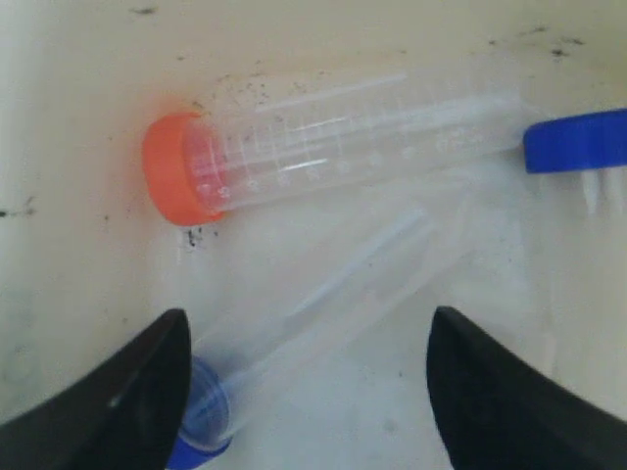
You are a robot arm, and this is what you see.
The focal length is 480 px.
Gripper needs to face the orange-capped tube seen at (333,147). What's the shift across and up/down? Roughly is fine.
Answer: Right 1 centimetre, up 4 centimetres
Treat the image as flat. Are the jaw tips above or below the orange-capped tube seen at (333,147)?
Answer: Below
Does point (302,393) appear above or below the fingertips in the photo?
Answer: Below
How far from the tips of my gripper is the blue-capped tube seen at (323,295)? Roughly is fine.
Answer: 4 centimetres
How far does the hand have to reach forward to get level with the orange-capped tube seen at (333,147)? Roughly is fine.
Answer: 5 centimetres
